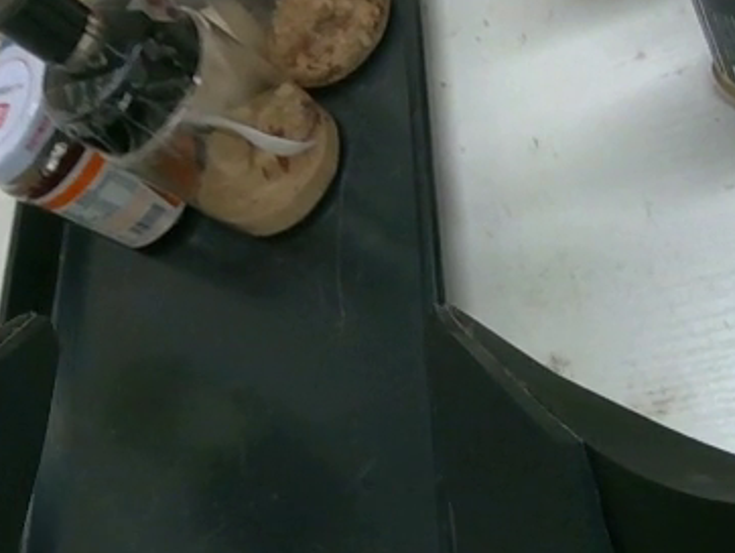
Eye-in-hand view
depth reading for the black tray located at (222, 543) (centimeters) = 30
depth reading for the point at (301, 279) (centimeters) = 32
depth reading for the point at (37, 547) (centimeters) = 35
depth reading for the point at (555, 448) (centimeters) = 9
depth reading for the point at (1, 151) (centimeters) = 30
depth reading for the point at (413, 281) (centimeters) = 30
